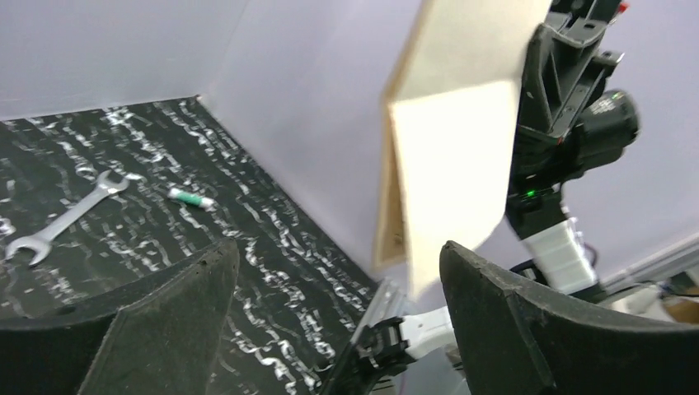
**Question:** How far from the camera would you say the spot at pixel (129, 185) is in cm? A rough figure will do.
**Answer:** 66 cm

**Question:** Along the optical axis, what's the offset from the wrench seen at (69, 219) to the tube seen at (189, 197) in cm? A rough figure will do.
**Answer:** 16 cm

**Question:** Is the spot at pixel (354, 358) more remote from the camera than the spot at pixel (256, 380)?
**Answer:** Yes

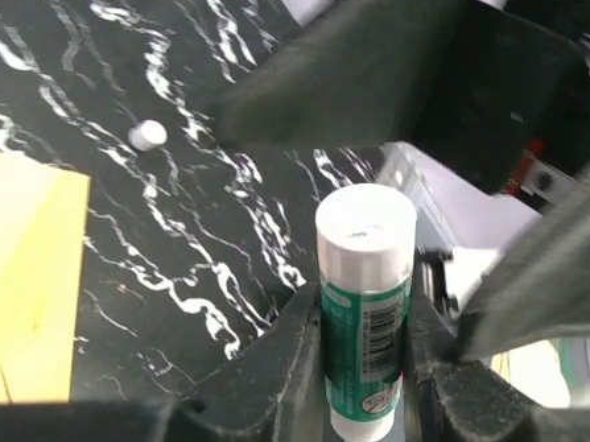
**Question:** How far from the camera would you say the glue stick seen at (363, 314) is in cm? A rough figure will do.
**Answer:** 11 cm

**Question:** Along the optical axis, what's the offset from the spot at pixel (339, 269) to the spot at pixel (413, 153) in cm? A rough figure will do.
**Answer:** 73 cm

**Question:** Is the spot at pixel (27, 185) more remote from the camera than the spot at pixel (428, 400)?
**Answer:** Yes

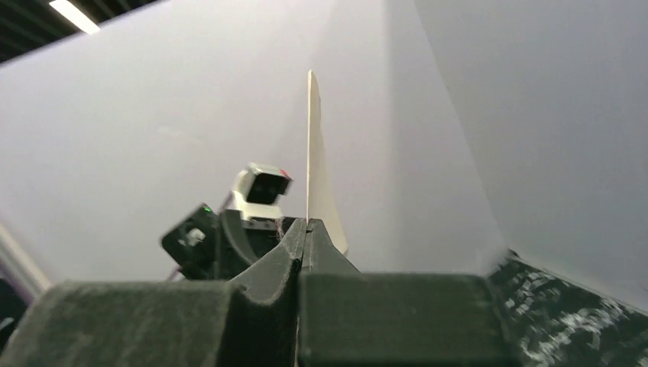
**Question:** How far from the camera would you say the spot at pixel (21, 285) is in cm? A rough figure will do.
**Answer:** 64 cm

**Question:** Along the optical axis, what's the offset from the spot at pixel (151, 85) to the spot at pixel (379, 245) in cm? A rough figure will do.
**Answer:** 17 cm

**Question:** Is the spot at pixel (319, 25) more remote from the camera than the spot at pixel (557, 113)?
**Answer:** Yes

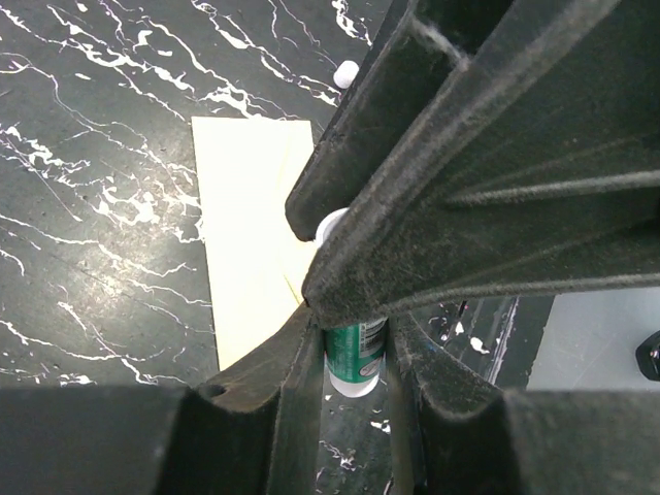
**Question:** How far from the camera would you say the small glue stick seen at (356, 363) is in cm? A rough figure will do.
**Answer:** 13 cm

**Question:** Along the optical axis, what's the offset from the spot at pixel (426, 188) to the spot at pixel (284, 282) in cm? A rough figure will do.
**Answer:** 34 cm

**Question:** Is the spot at pixel (449, 342) more remote from the camera than the spot at pixel (178, 210)?
**Answer:** Yes

